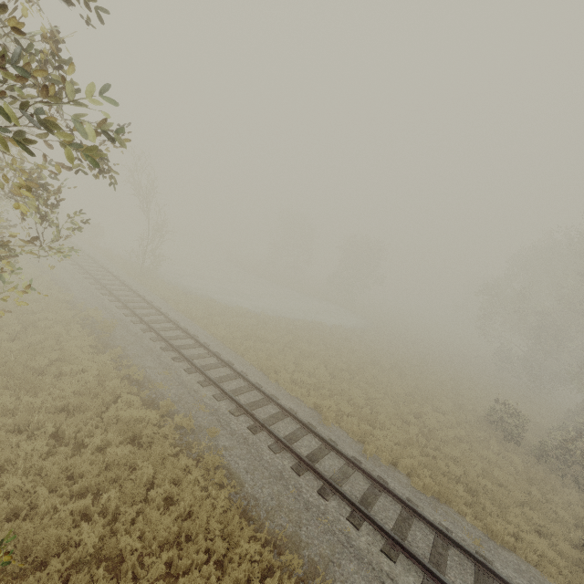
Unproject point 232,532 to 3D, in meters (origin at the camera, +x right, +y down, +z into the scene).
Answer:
(-1.42, 5.71, 6.93)

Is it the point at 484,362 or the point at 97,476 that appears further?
the point at 484,362

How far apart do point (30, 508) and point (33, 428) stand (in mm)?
2409

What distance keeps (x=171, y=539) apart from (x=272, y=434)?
4.04 m

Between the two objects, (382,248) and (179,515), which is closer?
(179,515)

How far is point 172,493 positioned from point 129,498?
118 centimetres

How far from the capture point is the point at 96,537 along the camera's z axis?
19.3ft

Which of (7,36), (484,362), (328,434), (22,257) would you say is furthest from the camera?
(484,362)

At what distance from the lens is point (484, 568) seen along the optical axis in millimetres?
7609

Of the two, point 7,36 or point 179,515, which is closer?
point 7,36

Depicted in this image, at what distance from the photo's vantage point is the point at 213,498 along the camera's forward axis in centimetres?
773

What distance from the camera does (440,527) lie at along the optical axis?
8250 millimetres

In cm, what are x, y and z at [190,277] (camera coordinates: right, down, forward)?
(-1099, -153, 3153)

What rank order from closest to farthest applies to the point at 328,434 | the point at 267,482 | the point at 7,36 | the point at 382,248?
the point at 7,36, the point at 267,482, the point at 328,434, the point at 382,248

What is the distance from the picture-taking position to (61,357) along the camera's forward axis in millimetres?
10914

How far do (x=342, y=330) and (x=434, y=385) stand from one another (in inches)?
385

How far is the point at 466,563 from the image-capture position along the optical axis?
7.69 meters

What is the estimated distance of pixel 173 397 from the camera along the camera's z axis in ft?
34.8

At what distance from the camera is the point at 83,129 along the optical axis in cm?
207

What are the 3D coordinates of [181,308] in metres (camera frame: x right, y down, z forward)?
(-7.78, 1.19, 20.50)

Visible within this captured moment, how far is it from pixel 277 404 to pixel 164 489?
16.6 ft

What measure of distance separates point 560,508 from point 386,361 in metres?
12.2

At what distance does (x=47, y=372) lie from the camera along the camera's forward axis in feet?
33.3
